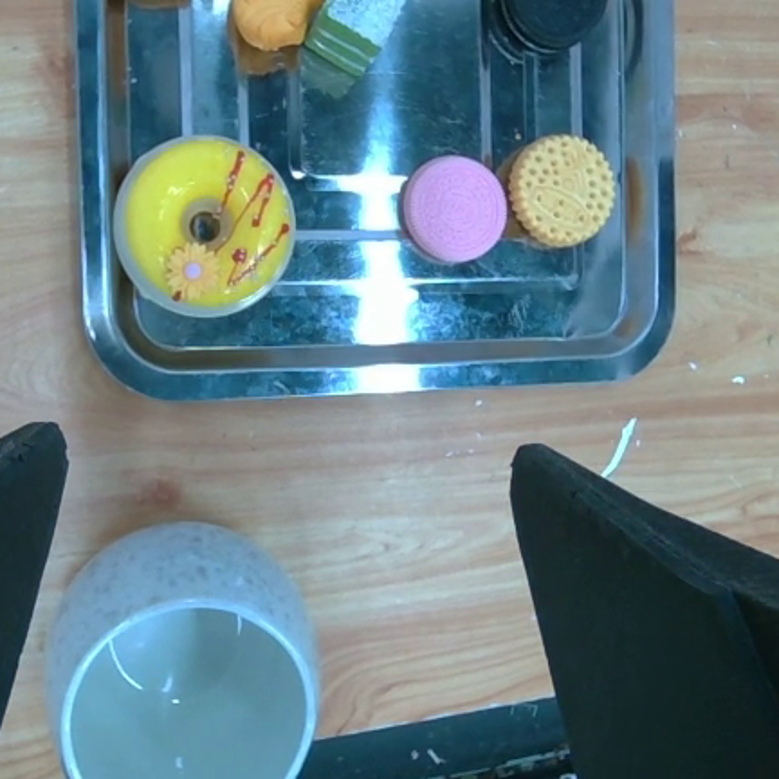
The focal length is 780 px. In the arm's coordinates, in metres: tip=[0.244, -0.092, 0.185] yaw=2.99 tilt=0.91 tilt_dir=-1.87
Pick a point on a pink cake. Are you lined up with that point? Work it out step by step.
Pink cake: pixel (455, 208)
Spot straight below the gripper: (209, 407)
Error right in the image: about 0.100 m
Error up in the image: about 0.085 m
Image right, in the arm's axes = (cos(yaw), sin(yaw)) = (cos(2.99), sin(2.99)) = (-0.989, 0.151)
Image up, in the arm's axes = (-sin(yaw), cos(yaw)) = (-0.151, -0.989)
Move = error right * image right + error up * image up = 0.100 * (-0.989, 0.151) + 0.085 * (-0.151, -0.989) = (-0.112, -0.069) m
Goal = tip + move = (0.244, -0.092) + (-0.112, -0.069) = (0.132, -0.161) m
Distance to move = sqrt((-0.112)^2 + (-0.069)^2) = 0.132 m
Lined up (within 0.02 m)? 0.132 >= 0.02, so no
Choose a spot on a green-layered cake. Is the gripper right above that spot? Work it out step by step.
Green-layered cake: pixel (350, 13)
Spot straight below the gripper: (209, 407)
Error right in the image: about 0.045 m
Error up in the image: about 0.150 m
Image right, in the arm's axes = (cos(yaw), sin(yaw)) = (cos(2.99), sin(2.99)) = (-0.989, 0.151)
Image up, in the arm's axes = (-sin(yaw), cos(yaw)) = (-0.151, -0.989)
Move = error right * image right + error up * image up = 0.045 * (-0.989, 0.151) + 0.150 * (-0.151, -0.989) = (-0.067, -0.142) m
Goal = tip + move = (0.244, -0.092) + (-0.067, -0.142) = (0.177, -0.234) m
Distance to move = sqrt((-0.067)^2 + (-0.142)^2) = 0.157 m
Lined up (within 0.02 m)? 0.157 >= 0.02, so no
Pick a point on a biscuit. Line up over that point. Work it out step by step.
Biscuit: pixel (561, 190)
Spot straight below the gripper: (209, 407)
Error right in the image: about 0.148 m
Error up in the image: about 0.095 m
Image right, in the arm's axes = (cos(yaw), sin(yaw)) = (cos(2.99), sin(2.99)) = (-0.989, 0.151)
Image up, in the arm's axes = (-sin(yaw), cos(yaw)) = (-0.151, -0.989)
Move = error right * image right + error up * image up = 0.148 * (-0.989, 0.151) + 0.095 * (-0.151, -0.989) = (-0.161, -0.072) m
Goal = tip + move = (0.244, -0.092) + (-0.161, -0.072) = (0.083, -0.164) m
Distance to move = sqrt((-0.161)^2 + (-0.072)^2) = 0.176 m
Lined up before the move (within 0.02 m)? 0.176 >= 0.02, so no
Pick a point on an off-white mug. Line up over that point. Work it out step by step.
Off-white mug: pixel (183, 653)
Spot straight below the gripper: (209, 407)
Error right in the image: about -0.009 m
Error up in the image: about -0.101 m
Image right, in the arm's axes = (cos(yaw), sin(yaw)) = (cos(2.99), sin(2.99)) = (-0.989, 0.151)
Image up, in the arm's axes = (-sin(yaw), cos(yaw)) = (-0.151, -0.989)
Move = error right * image right + error up * image up = -0.009 * (-0.989, 0.151) + (-0.101) * (-0.151, -0.989) = (0.024, 0.099) m
Goal = tip + move = (0.244, -0.092) + (0.024, 0.099) = (0.268, 0.007) m
Distance to move = sqrt(0.024^2 + 0.099^2) = 0.102 m
Lined up before the move (within 0.02 m)? 0.102 >= 0.02, so no
